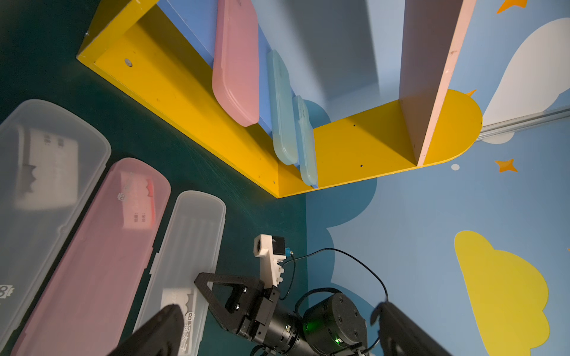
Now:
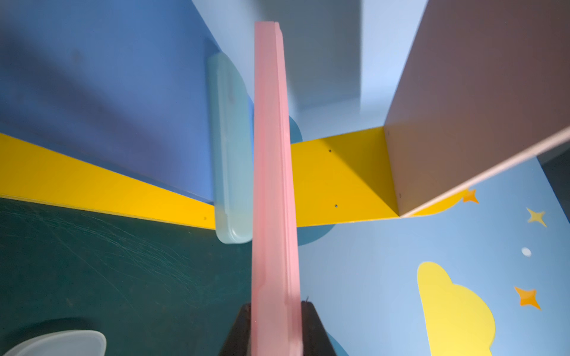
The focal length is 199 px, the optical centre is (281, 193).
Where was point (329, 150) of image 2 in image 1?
[354, 125]
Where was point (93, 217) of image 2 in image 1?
[204, 151]
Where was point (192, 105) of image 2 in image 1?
[261, 75]
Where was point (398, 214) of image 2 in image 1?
[415, 163]
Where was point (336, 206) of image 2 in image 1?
[361, 165]
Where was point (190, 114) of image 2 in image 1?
[261, 80]
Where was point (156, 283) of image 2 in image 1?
[232, 206]
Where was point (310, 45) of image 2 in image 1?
[331, 45]
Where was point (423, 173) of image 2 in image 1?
[422, 112]
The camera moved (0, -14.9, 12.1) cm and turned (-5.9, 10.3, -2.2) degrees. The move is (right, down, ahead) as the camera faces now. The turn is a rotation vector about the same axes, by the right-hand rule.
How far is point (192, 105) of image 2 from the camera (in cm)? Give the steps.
In image 1: (261, 75)
Lens distortion: small, but non-square pixels can throw off triangulation
Depth by eye: about 19.4 cm
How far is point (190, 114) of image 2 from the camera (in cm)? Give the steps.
In image 1: (261, 80)
Lens distortion: small, but non-square pixels can throw off triangulation
Depth by eye: about 19.2 cm
